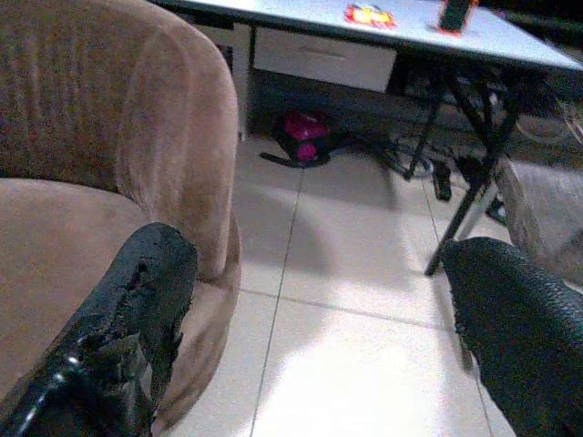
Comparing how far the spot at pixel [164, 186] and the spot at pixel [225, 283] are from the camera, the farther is the spot at pixel [225, 283].
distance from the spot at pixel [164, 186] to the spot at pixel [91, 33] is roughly 0.355m
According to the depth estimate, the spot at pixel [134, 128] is 0.664m from the camera.
